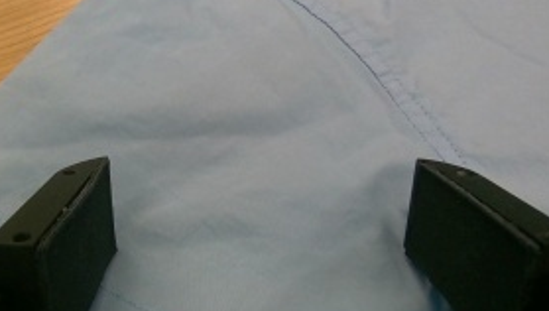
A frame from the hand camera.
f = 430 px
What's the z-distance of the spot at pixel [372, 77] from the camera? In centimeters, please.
roughly 13.4 centimeters

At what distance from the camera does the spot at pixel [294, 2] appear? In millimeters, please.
roughly 148 millimeters

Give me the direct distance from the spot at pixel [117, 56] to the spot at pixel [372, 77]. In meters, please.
roughly 0.079 meters

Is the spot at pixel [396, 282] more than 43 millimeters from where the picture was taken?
yes

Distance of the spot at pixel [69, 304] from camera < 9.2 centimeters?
yes

